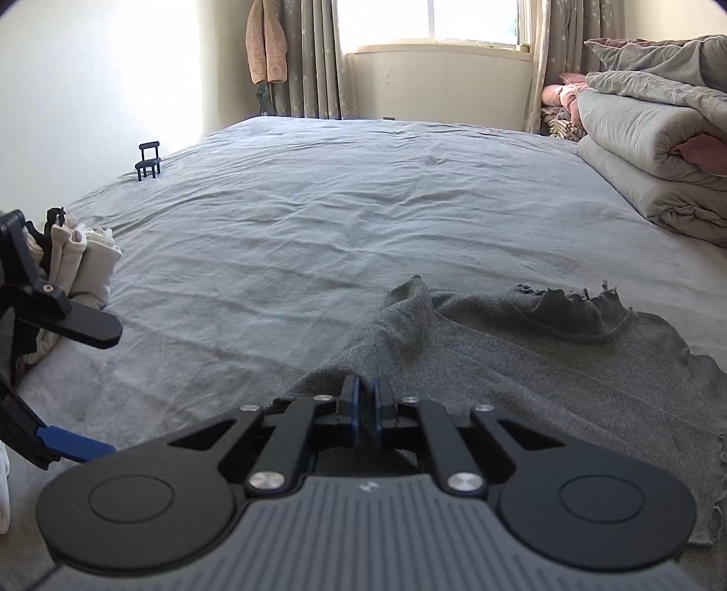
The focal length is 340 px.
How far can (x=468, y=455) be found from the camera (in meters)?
0.065

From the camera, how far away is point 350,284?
1.041ft

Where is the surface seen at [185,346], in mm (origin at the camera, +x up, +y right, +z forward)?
(-37, -151, 252)

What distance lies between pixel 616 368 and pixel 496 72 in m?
2.344

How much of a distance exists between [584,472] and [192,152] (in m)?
1.322

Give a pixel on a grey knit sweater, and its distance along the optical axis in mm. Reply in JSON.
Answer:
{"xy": [568, 378], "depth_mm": 209}

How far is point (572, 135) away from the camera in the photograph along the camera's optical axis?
52.64 inches

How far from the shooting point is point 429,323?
0.254m

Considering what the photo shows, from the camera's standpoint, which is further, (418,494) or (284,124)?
(284,124)

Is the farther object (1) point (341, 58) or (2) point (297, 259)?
(1) point (341, 58)

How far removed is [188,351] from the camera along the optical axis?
24.7 centimetres

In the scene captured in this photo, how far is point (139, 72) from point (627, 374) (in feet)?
7.644

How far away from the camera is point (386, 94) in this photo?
2.135 meters

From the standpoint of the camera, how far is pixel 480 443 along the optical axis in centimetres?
7.7

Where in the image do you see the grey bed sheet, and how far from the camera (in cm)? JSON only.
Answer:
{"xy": [318, 218], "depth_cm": 44.0}

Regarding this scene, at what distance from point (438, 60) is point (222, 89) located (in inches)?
60.46

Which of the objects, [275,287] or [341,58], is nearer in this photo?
[275,287]

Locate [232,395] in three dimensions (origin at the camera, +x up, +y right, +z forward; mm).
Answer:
(-65, -92, 214)

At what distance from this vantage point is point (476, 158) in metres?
0.728
